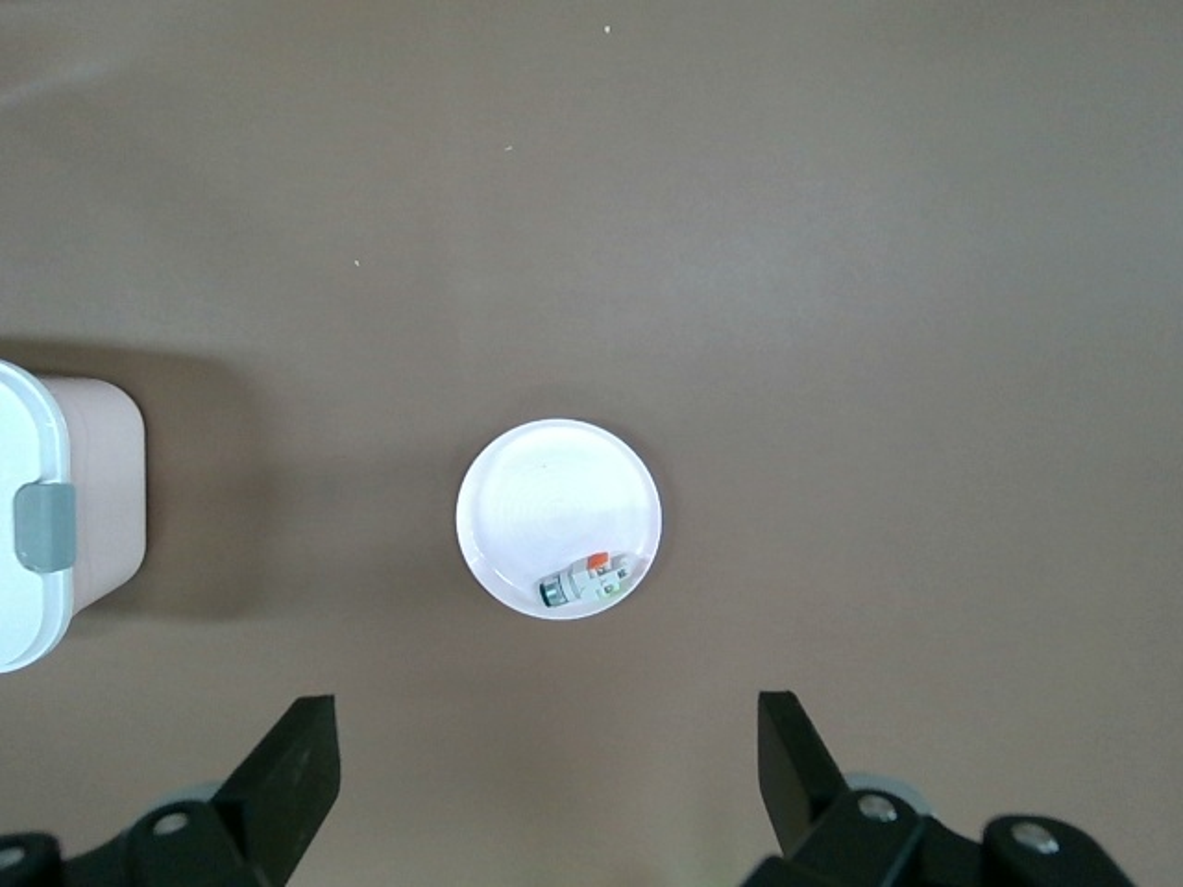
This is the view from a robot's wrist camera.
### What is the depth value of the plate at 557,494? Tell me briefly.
65.5 centimetres or so.

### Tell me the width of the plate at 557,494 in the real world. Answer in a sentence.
It measures about 18.4 centimetres.

